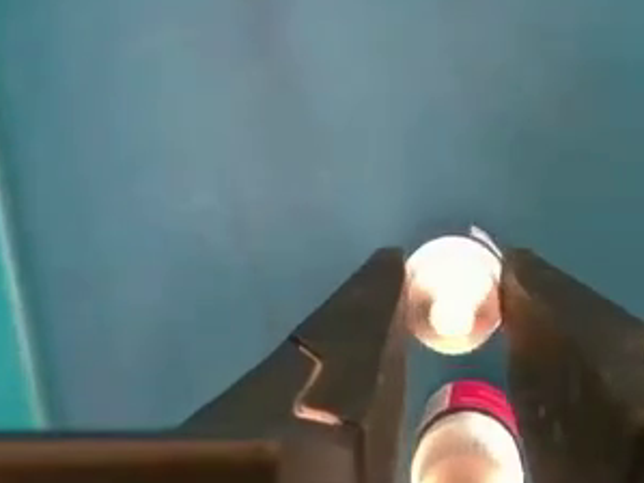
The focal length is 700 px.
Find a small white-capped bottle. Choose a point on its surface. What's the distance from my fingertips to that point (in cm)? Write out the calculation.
Where the fingertips would meet: pixel (466, 289), depth ≈ 10.9 cm
Small white-capped bottle: pixel (453, 264), depth ≈ 10.4 cm
Forward = object depth - fingertip depth = 10.4 - 10.9 = -0.5 cm
Right of the fingertips ≈ -0.2 cm
Down from the fingertips ≈ -0.4 cm
Straight-line distance = √(forward² + right² + down²) = √((-0.5)² + (-0.2)² + (-0.4)²) = 0.7 cm
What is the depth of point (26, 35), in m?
0.157
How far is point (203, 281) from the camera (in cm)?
14.8
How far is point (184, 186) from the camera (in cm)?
15.0
